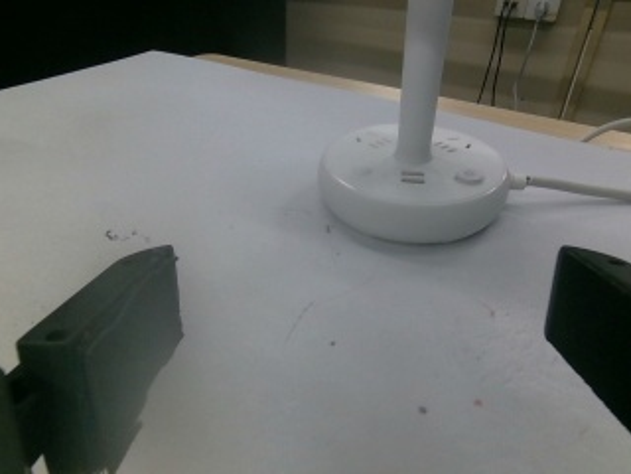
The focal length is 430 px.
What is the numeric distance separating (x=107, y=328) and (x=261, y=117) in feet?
1.204

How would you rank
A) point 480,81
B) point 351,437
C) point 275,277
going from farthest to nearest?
point 480,81, point 275,277, point 351,437

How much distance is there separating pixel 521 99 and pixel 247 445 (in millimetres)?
1485

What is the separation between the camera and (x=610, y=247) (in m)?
0.238

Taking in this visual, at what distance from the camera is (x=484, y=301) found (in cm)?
20.5

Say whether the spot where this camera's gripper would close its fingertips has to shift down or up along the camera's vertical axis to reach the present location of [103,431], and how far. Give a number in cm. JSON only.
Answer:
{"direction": "down", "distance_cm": 2.3}

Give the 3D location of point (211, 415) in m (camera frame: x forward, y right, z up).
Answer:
(0.161, -0.039, -0.067)

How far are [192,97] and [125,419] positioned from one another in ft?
1.436

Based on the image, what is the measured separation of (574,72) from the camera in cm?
125.1

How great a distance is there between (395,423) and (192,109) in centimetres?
36.8

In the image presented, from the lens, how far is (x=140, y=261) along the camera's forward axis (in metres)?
0.085

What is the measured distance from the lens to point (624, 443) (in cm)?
14.8

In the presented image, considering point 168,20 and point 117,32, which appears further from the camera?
point 168,20

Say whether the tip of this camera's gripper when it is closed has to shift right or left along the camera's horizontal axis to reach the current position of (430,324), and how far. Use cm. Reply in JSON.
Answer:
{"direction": "right", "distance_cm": 4.2}

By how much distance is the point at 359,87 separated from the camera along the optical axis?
536 millimetres

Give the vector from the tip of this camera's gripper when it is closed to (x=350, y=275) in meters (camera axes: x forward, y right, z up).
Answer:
(0.111, 0.007, -0.014)

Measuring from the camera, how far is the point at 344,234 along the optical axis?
0.253 meters

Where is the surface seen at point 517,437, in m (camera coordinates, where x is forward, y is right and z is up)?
(0.151, 0.072, -0.071)

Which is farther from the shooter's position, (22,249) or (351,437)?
(22,249)

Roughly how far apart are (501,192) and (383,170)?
0.223 ft

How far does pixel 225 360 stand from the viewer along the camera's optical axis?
0.181 metres

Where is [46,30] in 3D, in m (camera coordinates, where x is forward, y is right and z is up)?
(0.854, -0.534, 0.410)

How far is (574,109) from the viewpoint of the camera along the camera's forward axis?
4.268 ft

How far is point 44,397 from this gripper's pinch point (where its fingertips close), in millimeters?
73

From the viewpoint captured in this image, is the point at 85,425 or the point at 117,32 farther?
the point at 117,32

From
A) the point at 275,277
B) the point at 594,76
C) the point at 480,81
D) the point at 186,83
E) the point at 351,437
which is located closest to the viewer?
the point at 351,437

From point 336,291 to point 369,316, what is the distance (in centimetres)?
2.3
